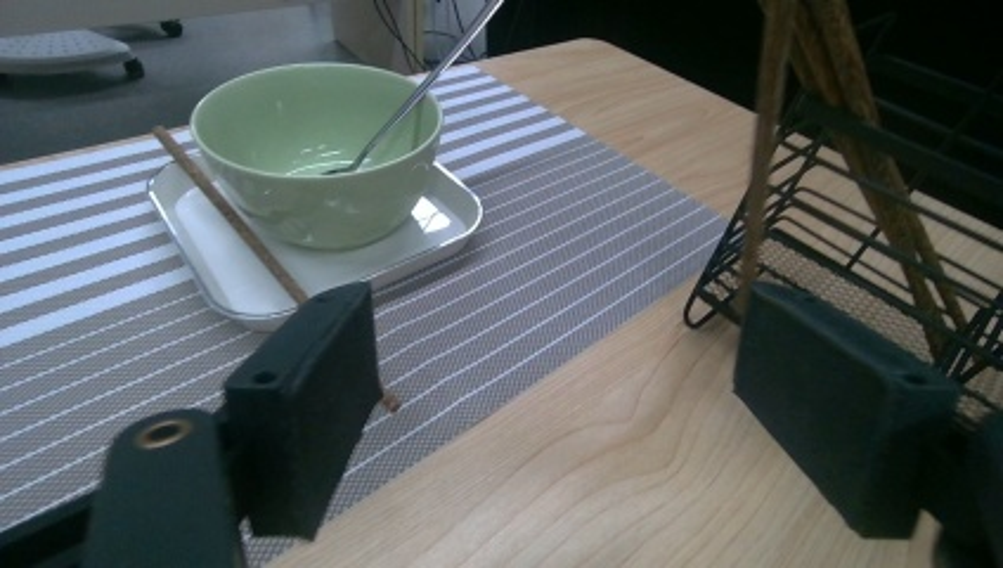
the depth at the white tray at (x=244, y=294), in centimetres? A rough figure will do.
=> 25 centimetres, roughly.
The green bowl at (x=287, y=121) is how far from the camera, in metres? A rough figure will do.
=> Roughly 0.30 metres from the viewpoint.
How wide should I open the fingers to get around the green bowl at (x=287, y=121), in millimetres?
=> My estimate is 102 millimetres.
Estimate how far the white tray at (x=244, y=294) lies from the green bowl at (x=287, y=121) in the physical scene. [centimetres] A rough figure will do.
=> Approximately 11 centimetres.
